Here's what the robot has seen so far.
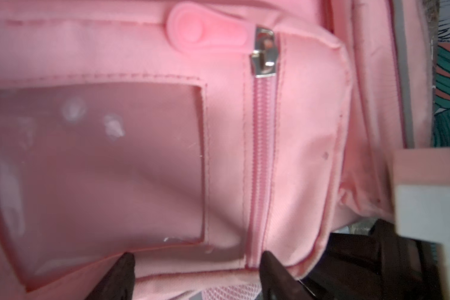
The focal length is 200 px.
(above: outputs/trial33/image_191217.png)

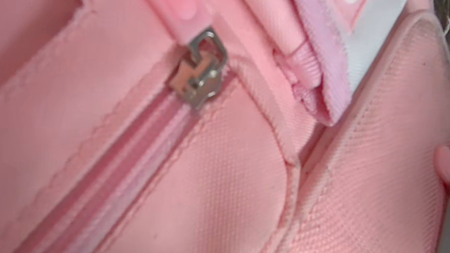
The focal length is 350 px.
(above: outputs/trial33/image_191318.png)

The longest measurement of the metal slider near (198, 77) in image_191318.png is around 0.6 inches.
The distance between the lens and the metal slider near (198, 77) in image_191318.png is 3.1 inches.
